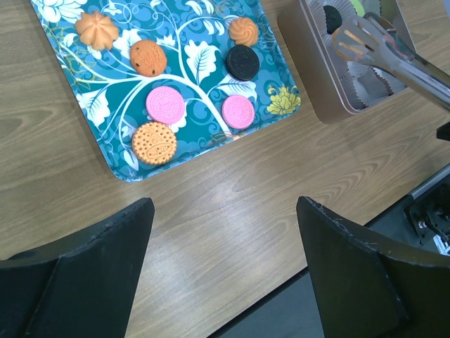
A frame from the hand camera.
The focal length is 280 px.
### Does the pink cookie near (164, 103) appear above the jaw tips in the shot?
yes

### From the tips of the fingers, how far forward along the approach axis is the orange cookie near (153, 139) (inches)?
about 5.4 in

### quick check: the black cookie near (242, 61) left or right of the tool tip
right

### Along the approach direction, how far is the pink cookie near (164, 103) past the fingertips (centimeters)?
about 18.0 cm

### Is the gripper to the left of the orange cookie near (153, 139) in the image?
no

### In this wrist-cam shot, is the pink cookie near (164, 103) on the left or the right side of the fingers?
left

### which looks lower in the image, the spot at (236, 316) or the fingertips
the spot at (236, 316)

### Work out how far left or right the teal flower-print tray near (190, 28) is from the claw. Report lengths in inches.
1.7 in to the left

